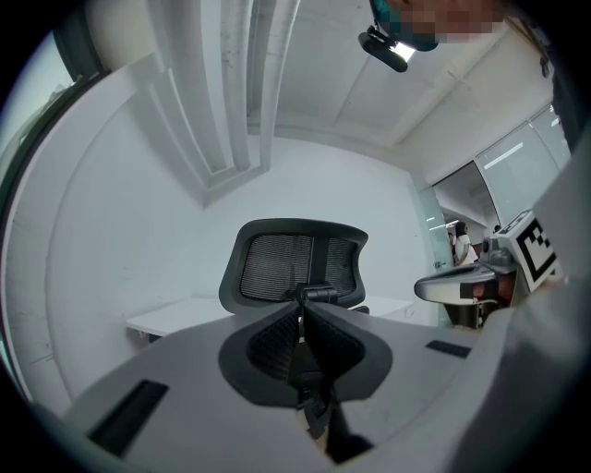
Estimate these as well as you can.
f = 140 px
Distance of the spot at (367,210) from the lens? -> About 1.34 metres
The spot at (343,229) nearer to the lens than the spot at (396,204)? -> Yes
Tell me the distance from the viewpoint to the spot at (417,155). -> About 1.92 metres
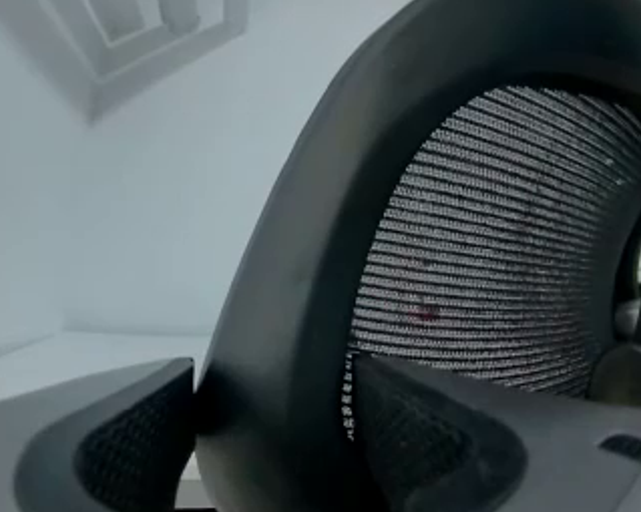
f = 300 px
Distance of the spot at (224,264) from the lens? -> About 0.88 metres
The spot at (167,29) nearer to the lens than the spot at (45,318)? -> No
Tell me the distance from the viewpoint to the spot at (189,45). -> About 0.87 metres
